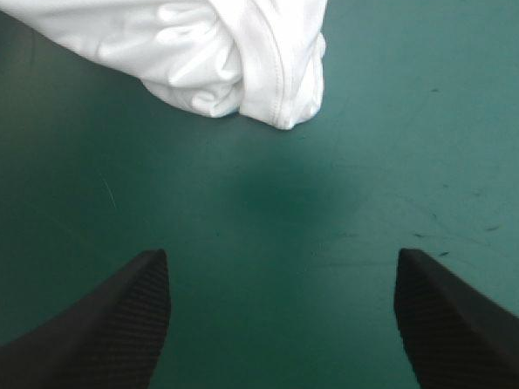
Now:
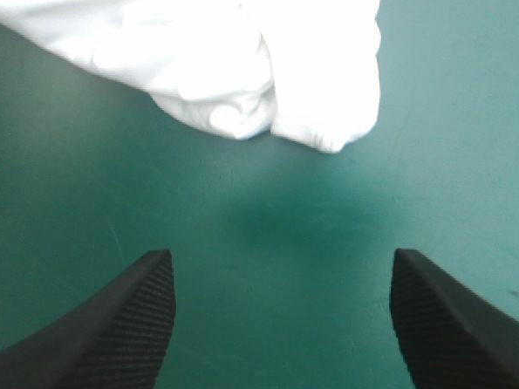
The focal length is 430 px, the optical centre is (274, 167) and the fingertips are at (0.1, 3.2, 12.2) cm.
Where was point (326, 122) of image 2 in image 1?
[281, 106]
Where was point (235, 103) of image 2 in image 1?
[211, 90]
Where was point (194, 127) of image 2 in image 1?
[178, 108]
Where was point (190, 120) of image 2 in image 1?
[175, 102]
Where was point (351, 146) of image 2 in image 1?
[300, 126]
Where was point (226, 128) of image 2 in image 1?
[204, 109]
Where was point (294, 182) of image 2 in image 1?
[256, 152]
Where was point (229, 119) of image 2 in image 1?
[207, 102]
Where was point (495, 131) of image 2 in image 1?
[409, 117]
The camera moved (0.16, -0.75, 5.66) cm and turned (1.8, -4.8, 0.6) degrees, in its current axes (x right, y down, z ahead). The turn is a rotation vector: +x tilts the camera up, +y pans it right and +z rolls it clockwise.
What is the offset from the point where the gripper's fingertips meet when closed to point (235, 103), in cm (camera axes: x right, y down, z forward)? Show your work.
Same point in image 1: (211, 90)
Lens distortion: small
Corrected for the turn = (211, 90) rotated by (-1.8, 4.8, -0.6) degrees = (247, 105)
Shift in x = 247 - 235 = 12 px
Pixels from centre = 247 - 274 = -27 px
Depth = (focal length * move right - pixels from centre * move ahead) / shift = (430 * 0.16 - (-27) * 5.66) / 12 = (68.8 - (-152.82)) / 12 = 221.62 / 12 = 18.5 cm
Right of the camera = (x - centre x) * depth / focal length = (235 - 274) * 18.5 / 430 = -1.7 cm
Down from the camera = (y - centre y) * depth / focal length = (103 - 167) * 18.5 / 430 = -2.8 cm
From the fingertips = (right, down, depth) - fingertips = (-1.7, -2.8, 18.5) - (0.1, 3.2, 12.2) = (-1.8, -6.0, 6.3) cm
Between the fingers? no
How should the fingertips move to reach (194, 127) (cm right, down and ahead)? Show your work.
Same point in image 1: (178, 108)
Lens distortion: small
Corrected for the turn = (178, 108) rotated by (-1.8, 4.8, -0.6) degrees = (215, 123)
Shift in x = 215 - 194 = 21 px
Pixels from centre = 215 - 274 = -59 px
Depth = (focal length * move right - pixels from centre * move ahead) / shift = (430 * 0.16 - (-59) * 5.66) / 21 = (68.8 - (-333.94)) / 21 = 402.74 / 21 = 19.2 cm
Right of the camera = (x - centre x) * depth / focal length = (194 - 274) * 19.2 / 430 = -3.6 cm
Down from the camera = (y - centre y) * depth / focal length = (127 - 167) * 19.2 / 430 = -1.8 cm
From the fingertips = (right, down, depth) - fingertips = (-3.6, -1.8, 19.2) - (0.1, 3.2, 12.2) = (-3.7, -5.0, 7.0) cm
Between the fingers? no
